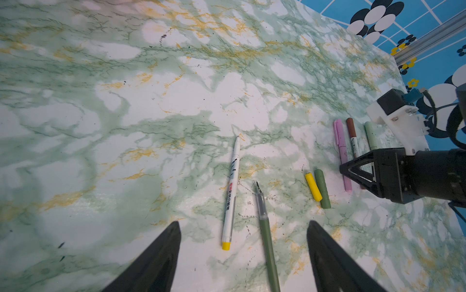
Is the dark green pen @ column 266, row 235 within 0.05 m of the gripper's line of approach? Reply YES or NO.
NO
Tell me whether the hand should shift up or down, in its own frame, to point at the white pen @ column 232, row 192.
down
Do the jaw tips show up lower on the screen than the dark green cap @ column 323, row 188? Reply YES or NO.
YES
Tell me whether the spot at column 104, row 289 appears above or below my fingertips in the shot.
below
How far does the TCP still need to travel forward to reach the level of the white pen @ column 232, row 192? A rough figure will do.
0.09 m
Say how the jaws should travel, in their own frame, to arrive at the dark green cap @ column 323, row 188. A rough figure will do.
0.13 m to the right, 0.10 m down, 0.14 m forward
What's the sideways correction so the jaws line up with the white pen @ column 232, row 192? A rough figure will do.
0.01 m to the left
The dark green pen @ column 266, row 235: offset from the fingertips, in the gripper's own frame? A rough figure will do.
0.03 m to the right, 0.11 m down, 0.07 m forward
